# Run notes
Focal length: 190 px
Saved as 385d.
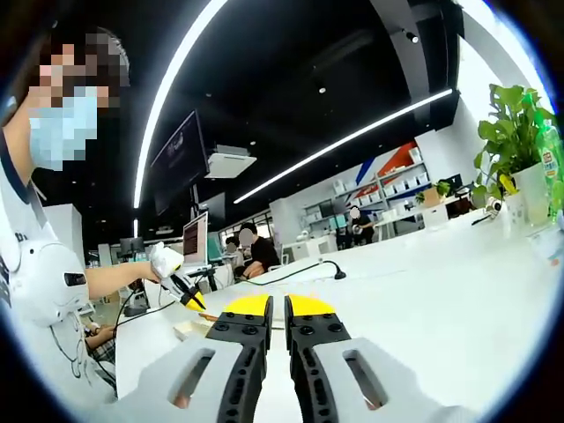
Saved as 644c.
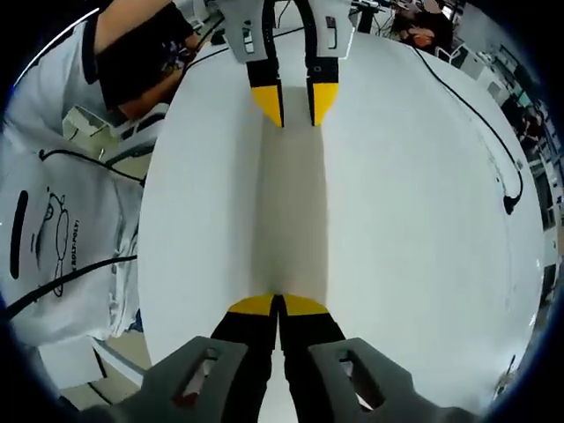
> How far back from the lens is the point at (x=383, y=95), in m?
0.21 metres.
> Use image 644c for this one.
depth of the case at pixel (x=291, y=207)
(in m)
0.17 metres.
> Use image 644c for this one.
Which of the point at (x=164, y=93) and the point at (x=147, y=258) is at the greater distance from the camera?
The point at (x=164, y=93).
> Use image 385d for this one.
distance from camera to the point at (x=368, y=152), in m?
4.55 metres.
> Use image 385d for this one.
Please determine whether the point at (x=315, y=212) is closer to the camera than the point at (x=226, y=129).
No.
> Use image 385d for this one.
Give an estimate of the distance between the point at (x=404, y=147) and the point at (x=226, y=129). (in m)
4.34 metres.
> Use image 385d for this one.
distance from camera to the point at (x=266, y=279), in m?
0.82 metres.
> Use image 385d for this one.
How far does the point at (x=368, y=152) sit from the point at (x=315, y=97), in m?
2.76 metres.
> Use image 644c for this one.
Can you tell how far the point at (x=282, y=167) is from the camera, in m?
0.18 metres.
